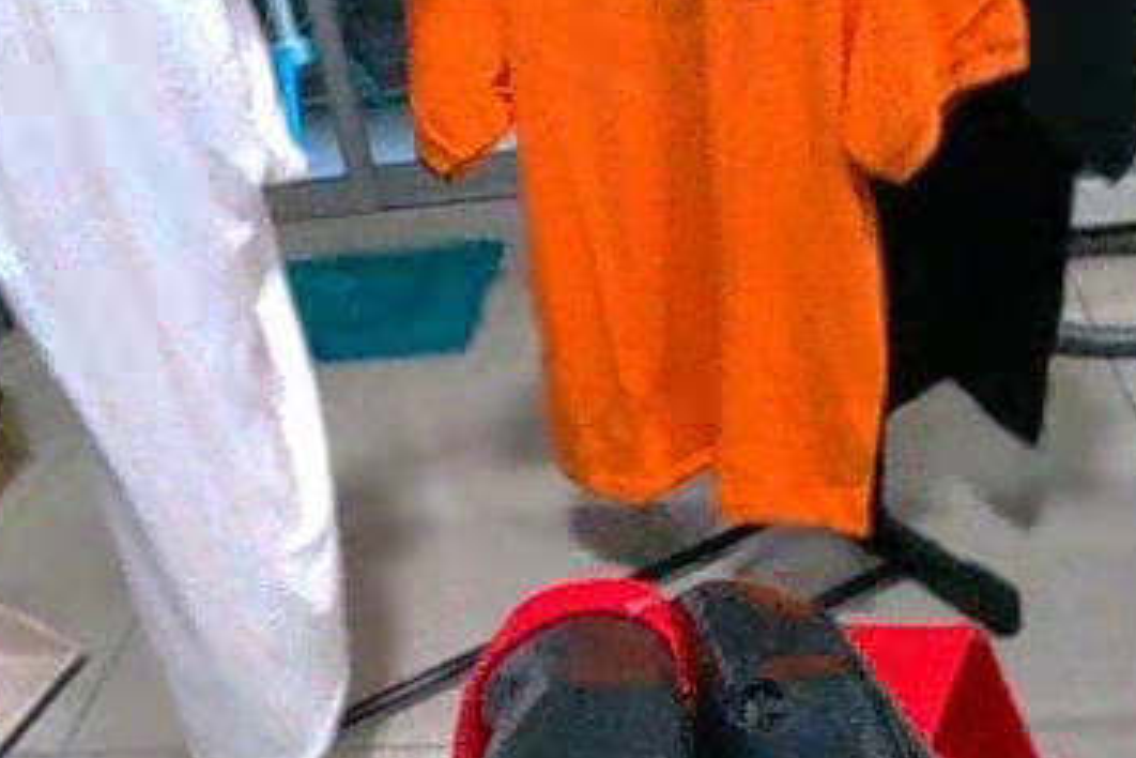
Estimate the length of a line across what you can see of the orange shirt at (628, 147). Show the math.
Physical size ≈ 38.7 cm
Edge pixels: (418, 147), (938, 147)
Size in the image = 938 - 418 = 520 px
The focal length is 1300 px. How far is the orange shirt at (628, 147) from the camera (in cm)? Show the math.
Distance = focal length · physical size / size in the image = 1300 · 38.7 / 520 = 96.8 cm
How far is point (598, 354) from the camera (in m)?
1.057
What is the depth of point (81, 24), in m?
0.750
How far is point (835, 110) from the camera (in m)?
0.877
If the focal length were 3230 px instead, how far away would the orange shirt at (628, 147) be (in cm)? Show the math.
Distance = focal length · physical size / size in the image = 3230 · 38.7 / 520 = 240.4 cm
